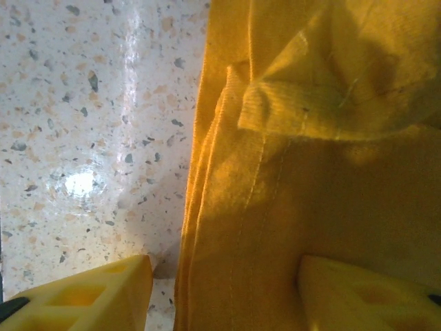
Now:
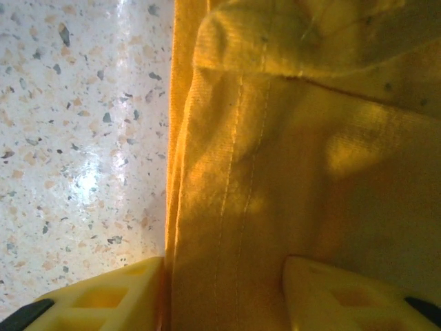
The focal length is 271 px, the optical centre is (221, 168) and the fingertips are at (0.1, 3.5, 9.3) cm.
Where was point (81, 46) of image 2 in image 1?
[109, 92]
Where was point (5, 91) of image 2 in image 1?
[32, 130]
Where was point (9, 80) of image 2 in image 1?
[37, 120]
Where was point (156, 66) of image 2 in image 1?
[178, 113]
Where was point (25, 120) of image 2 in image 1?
[50, 157]
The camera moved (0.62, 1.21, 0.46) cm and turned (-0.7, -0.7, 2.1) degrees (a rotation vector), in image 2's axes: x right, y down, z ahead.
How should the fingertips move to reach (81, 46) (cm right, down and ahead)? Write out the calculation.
Same point in image 1: (109, 92)
Lens distortion: small
With the camera's turn undone = (109, 92) rotated by (0.7, 0.7, -2.1) degrees = (110, 93)
Parallax in y = 93 − 46 = 47 px
Pixels from centre = 93 − 168 = -75 px
Depth = (focal length × move down − pixels from centre × move ahead) ÷ parallax = (271 × 1.21 − (-75) × 0.46) ÷ 47 = (327.91 − (-34.5)) ÷ 47 = 362.41 ÷ 47 = 7.7 cm
Right of the camera = (x − centre x) × depth ÷ focal length = (81 − 221) × 7.7 ÷ 271 = -4.0 cm
Down from the camera = (y − centre y) × depth ÷ focal length = (46 − 168) × 7.7 ÷ 271 = -3.5 cm
From the fingertips = (right, down, depth) − fingertips = (-4.0, -3.5, 7.7) − (0.1, 3.5, 9.3) = (-4.1, -7.0, -1.6) cm
Between the fingers? no
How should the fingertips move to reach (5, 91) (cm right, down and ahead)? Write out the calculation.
Same point in image 1: (32, 130)
Lens distortion: small
With the camera's turn undone = (32, 130) rotated by (0.7, 0.7, -2.1) degrees = (35, 134)
Parallax in y = 134 − 91 = 43 px
Pixels from centre = 134 − 168 = -34 px
Depth = (focal length × move down − pixels from centre × move ahead) ÷ parallax = (271 × 1.21 − (-34) × 0.46) ÷ 43 = (327.91 − (-15.64)) ÷ 43 = 343.55 ÷ 43 = 8.0 cm
Right of the camera = (x − centre x) × depth ÷ focal length = (5 − 221) × 8.0 ÷ 271 = -6.4 cm
Down from the camera = (y − centre y) × depth ÷ focal length = (91 − 168) × 8.0 ÷ 271 = -2.3 cm
From the fingertips = (right, down, depth) − fingertips = (-6.4, -2.3, 8.0) − (0.1, 3.5, 9.3) = (-6.5, -5.8, -1.3) cm
Between the fingers? no
